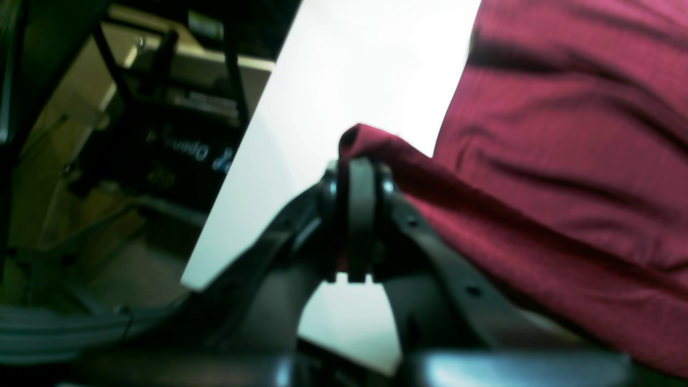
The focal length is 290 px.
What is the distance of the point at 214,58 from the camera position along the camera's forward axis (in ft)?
3.207

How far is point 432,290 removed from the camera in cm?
7.0

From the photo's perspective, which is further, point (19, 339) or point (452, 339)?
point (19, 339)

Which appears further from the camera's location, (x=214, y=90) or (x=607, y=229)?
(x=214, y=90)

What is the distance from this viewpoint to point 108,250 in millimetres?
1252

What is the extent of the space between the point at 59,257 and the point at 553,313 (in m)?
1.650

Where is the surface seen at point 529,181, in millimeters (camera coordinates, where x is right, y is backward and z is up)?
(160, -259, 14)

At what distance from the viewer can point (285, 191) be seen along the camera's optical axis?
1.009 feet

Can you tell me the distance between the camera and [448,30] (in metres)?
0.325

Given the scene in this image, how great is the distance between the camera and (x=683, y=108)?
0.251 metres

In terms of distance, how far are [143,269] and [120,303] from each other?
15.1cm

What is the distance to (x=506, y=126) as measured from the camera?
278 millimetres

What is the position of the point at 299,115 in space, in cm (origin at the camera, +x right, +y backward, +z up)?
(-5.7, -33.2, 9.3)

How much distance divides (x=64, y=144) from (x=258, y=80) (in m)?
1.324

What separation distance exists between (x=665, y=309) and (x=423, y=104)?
0.813 ft

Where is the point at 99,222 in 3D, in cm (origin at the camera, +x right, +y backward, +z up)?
(-102.9, -118.9, -10.5)

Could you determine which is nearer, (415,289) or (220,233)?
(415,289)

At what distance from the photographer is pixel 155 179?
881 millimetres

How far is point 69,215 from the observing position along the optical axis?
1328 mm

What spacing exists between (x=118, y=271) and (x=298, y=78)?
1.331 metres

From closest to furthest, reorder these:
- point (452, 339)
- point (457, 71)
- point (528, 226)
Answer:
point (452, 339) < point (528, 226) < point (457, 71)

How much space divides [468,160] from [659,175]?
153mm

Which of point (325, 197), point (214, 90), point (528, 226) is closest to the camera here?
point (325, 197)
